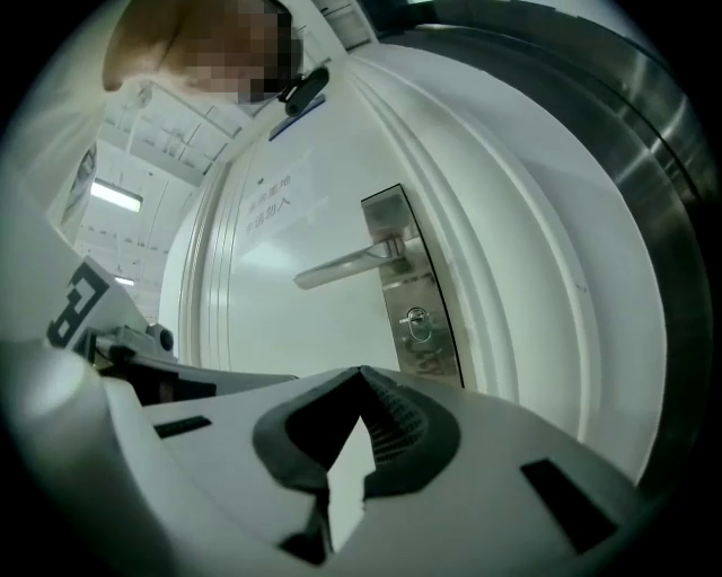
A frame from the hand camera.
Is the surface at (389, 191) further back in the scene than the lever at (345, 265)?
Yes
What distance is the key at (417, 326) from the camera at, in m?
Looks like 0.184 metres.
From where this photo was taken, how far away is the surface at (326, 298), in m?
The surface at (326, 298) sits about 0.256 metres away.
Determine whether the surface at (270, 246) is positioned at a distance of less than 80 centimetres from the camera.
Yes
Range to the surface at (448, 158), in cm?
16.7 centimetres from the camera.
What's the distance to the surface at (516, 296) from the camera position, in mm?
The camera is 121 millimetres from the surface at (516, 296).
